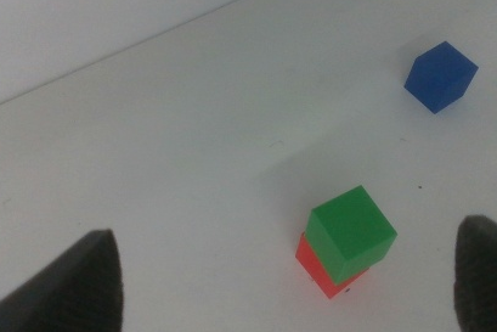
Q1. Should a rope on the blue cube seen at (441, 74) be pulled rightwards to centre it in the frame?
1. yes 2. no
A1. 2.

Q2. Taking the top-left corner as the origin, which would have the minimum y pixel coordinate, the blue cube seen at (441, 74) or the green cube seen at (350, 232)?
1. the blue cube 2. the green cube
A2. 1.

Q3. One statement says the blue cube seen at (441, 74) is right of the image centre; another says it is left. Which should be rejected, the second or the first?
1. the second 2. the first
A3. 1.

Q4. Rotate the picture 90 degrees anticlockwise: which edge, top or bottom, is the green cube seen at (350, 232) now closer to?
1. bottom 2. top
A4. 2.

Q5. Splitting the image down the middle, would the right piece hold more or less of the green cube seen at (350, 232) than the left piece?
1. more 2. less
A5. 1.

